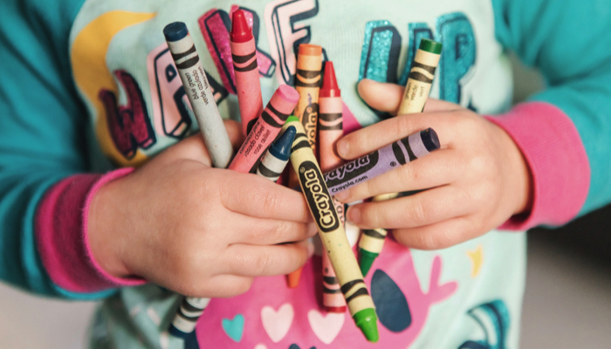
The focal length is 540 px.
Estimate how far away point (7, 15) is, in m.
0.277
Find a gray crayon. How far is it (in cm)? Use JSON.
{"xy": [198, 93], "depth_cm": 19.0}
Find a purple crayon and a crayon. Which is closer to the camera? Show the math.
Purple crayon: pixel (381, 160), depth ≈ 19.6 cm
Crayon: pixel (327, 164), depth ≈ 21.8 cm
Comparison: 19.6 < 21.8
Closer to the camera: purple crayon
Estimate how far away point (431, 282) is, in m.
0.253
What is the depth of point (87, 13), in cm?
25.2
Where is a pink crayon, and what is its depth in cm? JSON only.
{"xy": [245, 71], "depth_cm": 19.3}
